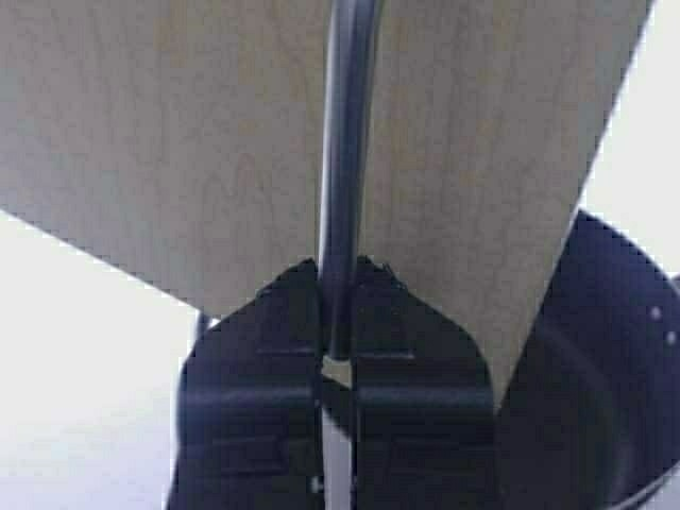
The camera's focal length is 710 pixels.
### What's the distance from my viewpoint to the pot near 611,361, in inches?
20.2

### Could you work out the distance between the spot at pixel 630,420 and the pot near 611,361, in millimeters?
46

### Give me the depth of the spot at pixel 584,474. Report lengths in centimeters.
46.3

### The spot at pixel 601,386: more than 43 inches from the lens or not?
No.

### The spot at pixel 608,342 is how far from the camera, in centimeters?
51.4

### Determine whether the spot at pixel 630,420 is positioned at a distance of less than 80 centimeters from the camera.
Yes.

